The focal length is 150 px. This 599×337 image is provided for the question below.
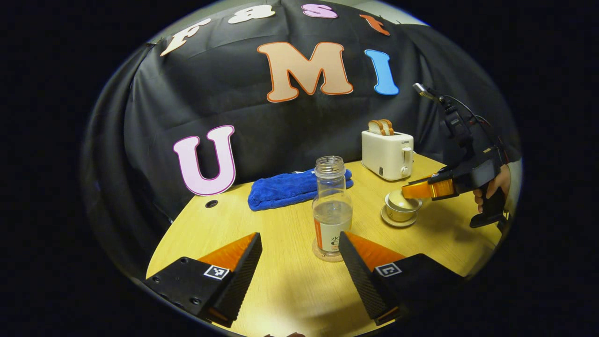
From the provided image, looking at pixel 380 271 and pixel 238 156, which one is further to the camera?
pixel 238 156

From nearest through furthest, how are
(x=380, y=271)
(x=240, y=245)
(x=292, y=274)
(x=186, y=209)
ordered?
1. (x=380, y=271)
2. (x=240, y=245)
3. (x=292, y=274)
4. (x=186, y=209)

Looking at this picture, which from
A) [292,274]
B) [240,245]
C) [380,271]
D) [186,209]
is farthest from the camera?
[186,209]

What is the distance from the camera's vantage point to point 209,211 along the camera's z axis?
15.88 inches

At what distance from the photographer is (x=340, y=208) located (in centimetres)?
17.5

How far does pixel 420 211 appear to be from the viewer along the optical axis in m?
0.262

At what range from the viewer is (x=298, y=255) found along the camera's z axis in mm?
226

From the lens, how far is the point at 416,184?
21.7cm

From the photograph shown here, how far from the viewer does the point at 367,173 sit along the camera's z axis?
50.7 cm

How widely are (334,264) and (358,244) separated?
13.1 centimetres

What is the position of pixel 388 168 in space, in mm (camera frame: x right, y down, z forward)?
(272, -9, 402)

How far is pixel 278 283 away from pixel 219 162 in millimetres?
490

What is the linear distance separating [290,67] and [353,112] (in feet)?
1.040

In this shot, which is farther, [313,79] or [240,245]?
[313,79]

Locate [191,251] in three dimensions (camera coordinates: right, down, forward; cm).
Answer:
(-25.0, 21.1, 22.9)

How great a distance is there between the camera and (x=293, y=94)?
0.470 metres

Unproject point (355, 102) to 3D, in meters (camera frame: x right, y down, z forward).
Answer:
(0.231, -0.318, 0.520)

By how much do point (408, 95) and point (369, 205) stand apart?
0.684 m

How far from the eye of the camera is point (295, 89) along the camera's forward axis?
46.0cm

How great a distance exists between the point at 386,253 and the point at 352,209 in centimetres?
10.3

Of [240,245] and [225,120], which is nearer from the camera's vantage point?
[240,245]

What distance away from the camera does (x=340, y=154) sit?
0.611m

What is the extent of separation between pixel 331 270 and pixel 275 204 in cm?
25.4
